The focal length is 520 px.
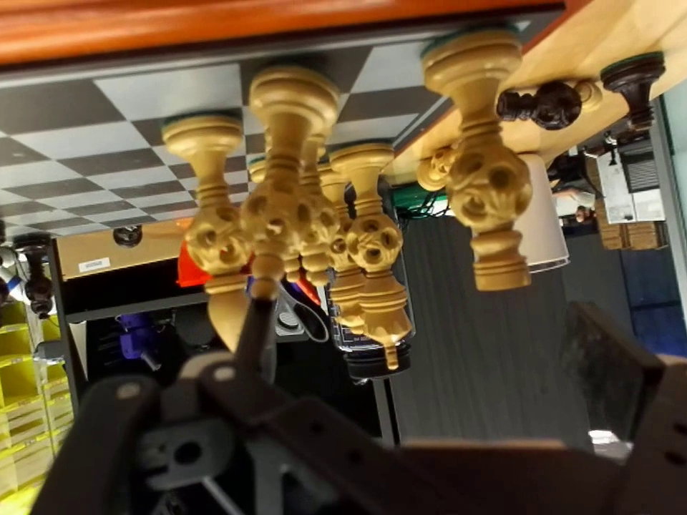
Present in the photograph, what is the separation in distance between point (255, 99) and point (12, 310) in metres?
4.407

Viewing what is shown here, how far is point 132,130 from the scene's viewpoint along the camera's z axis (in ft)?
0.620

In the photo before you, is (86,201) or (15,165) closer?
(15,165)

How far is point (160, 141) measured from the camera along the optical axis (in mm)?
211

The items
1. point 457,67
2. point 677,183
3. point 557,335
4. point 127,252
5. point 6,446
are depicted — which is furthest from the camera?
point 677,183

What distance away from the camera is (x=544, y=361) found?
1080mm

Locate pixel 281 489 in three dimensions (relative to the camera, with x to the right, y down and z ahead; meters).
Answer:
(-0.011, 0.043, 0.096)

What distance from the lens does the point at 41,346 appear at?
3.294 meters

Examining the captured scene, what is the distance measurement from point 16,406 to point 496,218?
14.720 feet

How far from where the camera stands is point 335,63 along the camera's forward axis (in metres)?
0.159

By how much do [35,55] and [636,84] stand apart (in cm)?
28.9

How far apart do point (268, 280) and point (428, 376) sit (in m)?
0.982

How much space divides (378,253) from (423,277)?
81.4 cm

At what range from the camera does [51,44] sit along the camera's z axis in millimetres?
121

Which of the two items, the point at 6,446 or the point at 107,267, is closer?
the point at 107,267

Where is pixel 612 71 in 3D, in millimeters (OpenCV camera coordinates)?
(144, -100, 288)

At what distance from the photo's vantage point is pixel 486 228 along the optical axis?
0.522ft

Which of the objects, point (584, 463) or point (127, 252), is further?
point (127, 252)

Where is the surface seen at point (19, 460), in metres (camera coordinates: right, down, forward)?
(-2.371, 1.493, 3.753)

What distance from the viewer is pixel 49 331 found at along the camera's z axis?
12.353 feet

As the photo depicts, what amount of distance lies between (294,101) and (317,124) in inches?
0.49

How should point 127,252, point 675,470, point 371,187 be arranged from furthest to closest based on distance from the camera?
point 127,252, point 371,187, point 675,470

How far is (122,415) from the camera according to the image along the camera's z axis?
95mm
